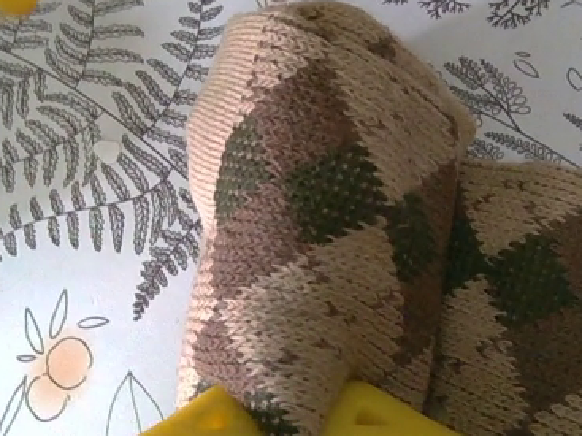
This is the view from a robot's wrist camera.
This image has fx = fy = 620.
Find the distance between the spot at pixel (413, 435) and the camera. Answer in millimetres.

The depth is 78 mm.

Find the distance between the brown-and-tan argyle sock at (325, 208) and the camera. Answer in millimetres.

The depth is 84 mm.

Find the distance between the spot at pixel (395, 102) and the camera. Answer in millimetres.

The depth is 92 mm.

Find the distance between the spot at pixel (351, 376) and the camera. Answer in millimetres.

The depth is 84 mm.

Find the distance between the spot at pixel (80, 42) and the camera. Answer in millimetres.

The depth is 158 mm.

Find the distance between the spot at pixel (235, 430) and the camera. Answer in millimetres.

The depth is 80 mm.

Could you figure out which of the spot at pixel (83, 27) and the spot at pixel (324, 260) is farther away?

The spot at pixel (83, 27) is the more distant one.

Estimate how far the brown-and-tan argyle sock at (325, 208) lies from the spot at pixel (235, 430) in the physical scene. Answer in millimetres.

Close to 31 mm.

